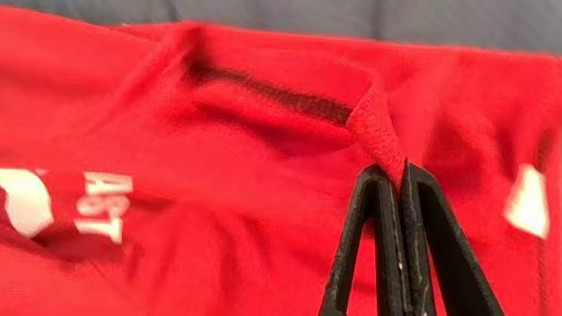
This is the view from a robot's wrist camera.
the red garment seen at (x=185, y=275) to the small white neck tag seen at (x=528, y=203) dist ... 17 centimeters.
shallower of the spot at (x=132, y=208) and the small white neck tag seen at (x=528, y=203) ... The small white neck tag seen at (x=528, y=203).
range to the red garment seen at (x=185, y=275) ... 24 centimeters.
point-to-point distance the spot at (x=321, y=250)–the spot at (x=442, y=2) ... 14 centimeters.
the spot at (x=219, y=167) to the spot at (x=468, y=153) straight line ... 12 centimeters.
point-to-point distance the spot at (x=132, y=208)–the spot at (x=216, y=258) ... 5 centimeters.
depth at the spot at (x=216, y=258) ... 24 centimeters.
